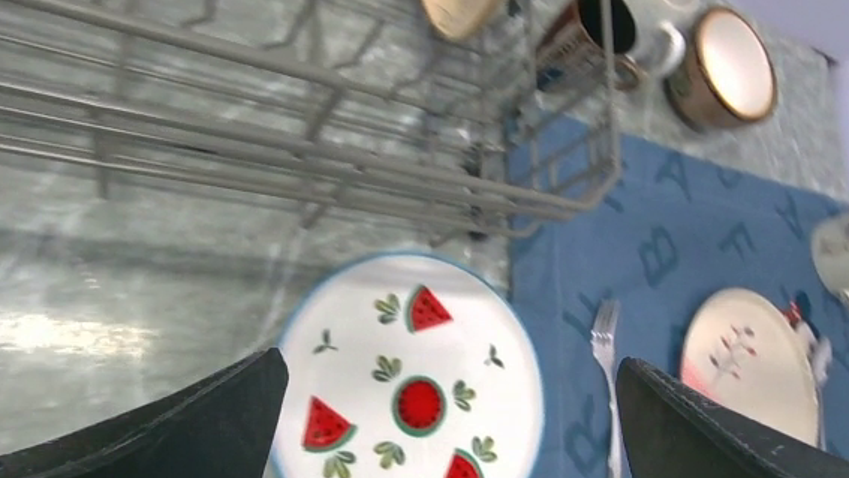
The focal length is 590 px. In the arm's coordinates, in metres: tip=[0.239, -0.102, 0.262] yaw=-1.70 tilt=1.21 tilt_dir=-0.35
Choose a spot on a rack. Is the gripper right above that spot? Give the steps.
Rack: at (205, 95)
Spot straight below the gripper: (250, 417)
Gap right in the image ≈ -0.052 m
Gap up in the image ≈ 0.208 m
Image right, in the arm's axes = (cos(yaw), sin(yaw)) = (cos(-1.70), sin(-1.70)) = (-0.129, -0.992)
Image up, in the arm's axes = (-sin(yaw), cos(yaw)) = (0.992, -0.129)
Move = gap right * image right + gap up * image up = -0.052 * (-0.129, -0.992) + 0.208 * (0.992, -0.129) = (0.213, 0.025) m
New position = tip + move = (0.239, -0.102) + (0.213, 0.025) = (0.452, -0.077) m
Distance to move = sqrt(0.213^2 + 0.025^2) = 0.214 m
Lined up (within 0.02 m)? 0.214 >= 0.02, so no
